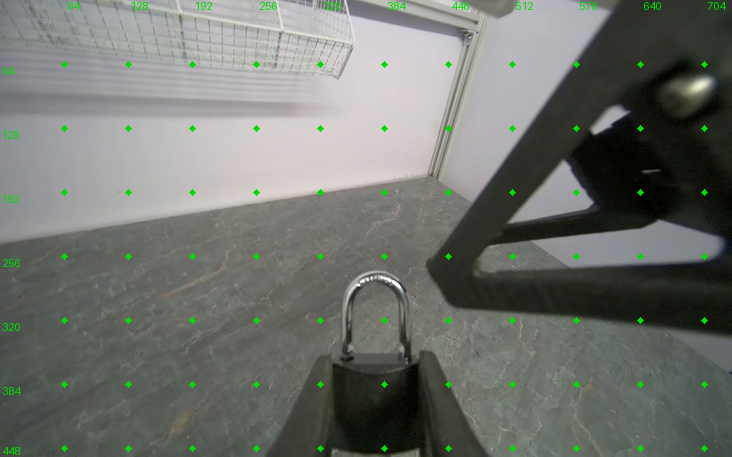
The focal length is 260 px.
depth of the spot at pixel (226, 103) 48.1 centimeters
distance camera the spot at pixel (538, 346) 37.7 centimeters
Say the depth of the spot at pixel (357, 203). 62.6 centimeters
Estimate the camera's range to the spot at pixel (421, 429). 8.6 centimeters
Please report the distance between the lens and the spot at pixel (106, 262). 38.1 centimeters
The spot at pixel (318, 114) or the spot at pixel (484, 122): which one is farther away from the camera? the spot at pixel (484, 122)
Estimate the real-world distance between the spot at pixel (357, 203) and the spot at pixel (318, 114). 20.9 centimeters
